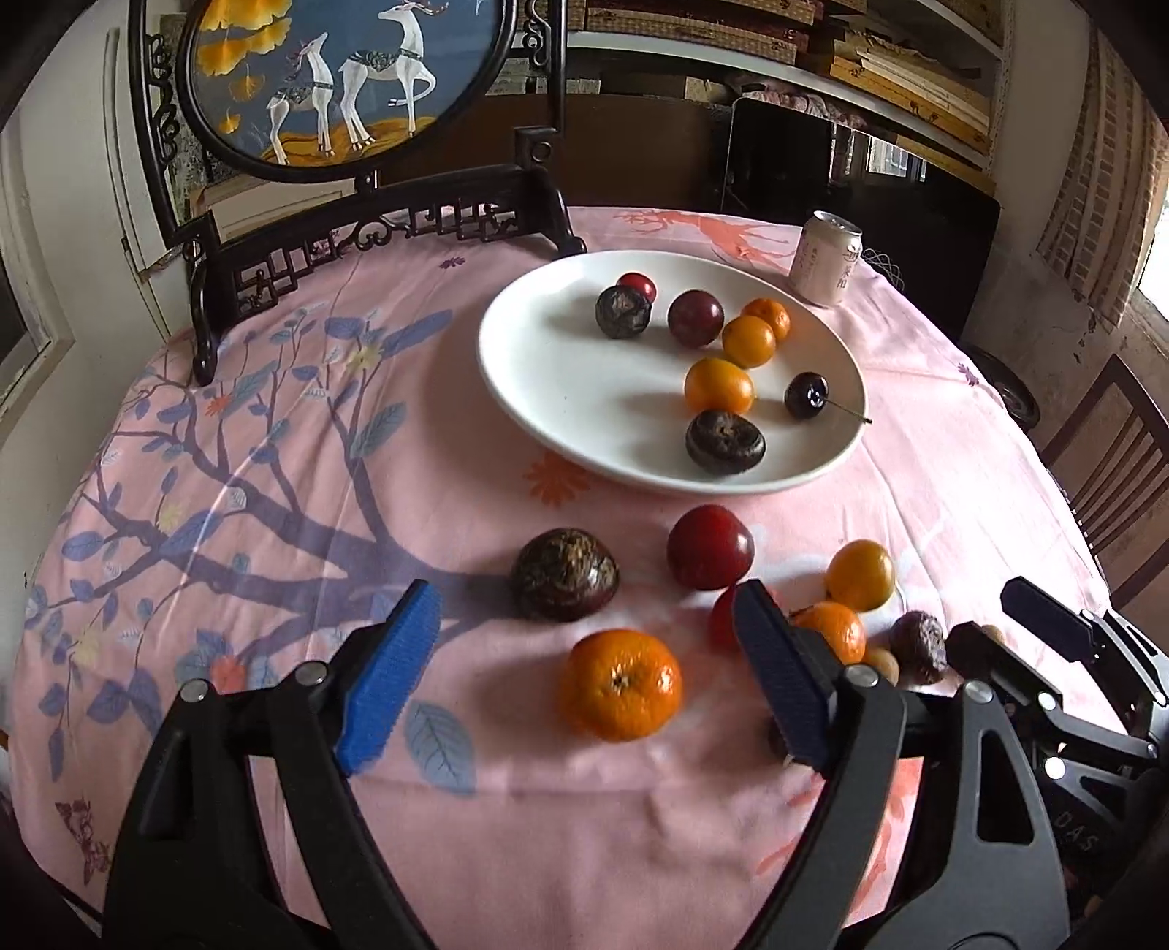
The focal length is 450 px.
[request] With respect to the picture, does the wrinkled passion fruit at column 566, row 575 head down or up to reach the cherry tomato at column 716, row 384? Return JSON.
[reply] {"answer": "up"}
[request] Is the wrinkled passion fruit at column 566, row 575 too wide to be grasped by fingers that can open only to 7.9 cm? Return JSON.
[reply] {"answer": false}
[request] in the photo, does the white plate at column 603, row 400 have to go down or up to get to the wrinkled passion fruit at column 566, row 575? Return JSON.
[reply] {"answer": "down"}
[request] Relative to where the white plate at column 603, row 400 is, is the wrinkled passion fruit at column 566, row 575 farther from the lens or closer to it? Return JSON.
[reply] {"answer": "closer"}
